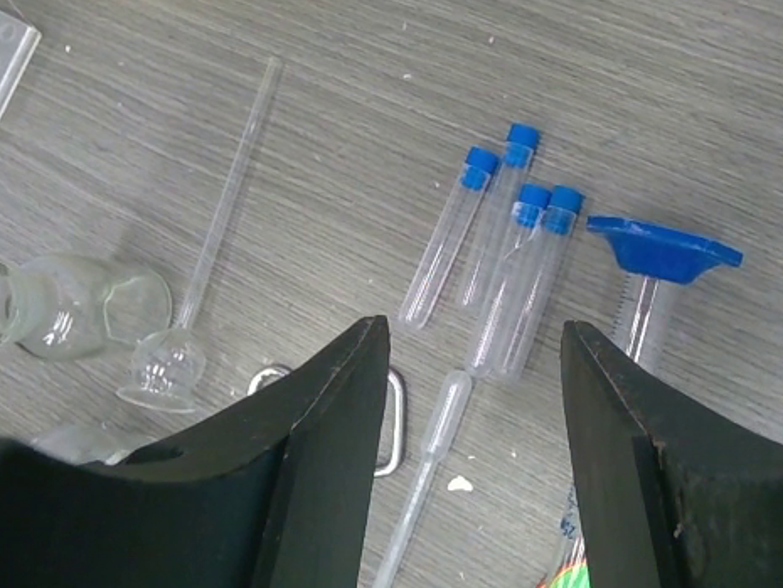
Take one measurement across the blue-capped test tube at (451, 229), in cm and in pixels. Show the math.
True size ≈ 8.5 cm
Opposite edges: (407, 327), (487, 150)
Size in the image = √((487 − 407)² + (327 − 150)²) = 194 px
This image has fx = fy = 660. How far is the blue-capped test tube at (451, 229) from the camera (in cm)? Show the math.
Depth = focal length × true size / size in the image = 660 × 8.5 / 194 = 28.9 cm
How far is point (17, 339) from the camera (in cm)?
25.8
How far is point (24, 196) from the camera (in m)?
0.350
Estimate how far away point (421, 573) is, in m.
0.282
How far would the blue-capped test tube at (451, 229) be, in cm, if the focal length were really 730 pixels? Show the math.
Depth = focal length × true size / size in the image = 730 × 8.5 / 194 = 32.0 cm
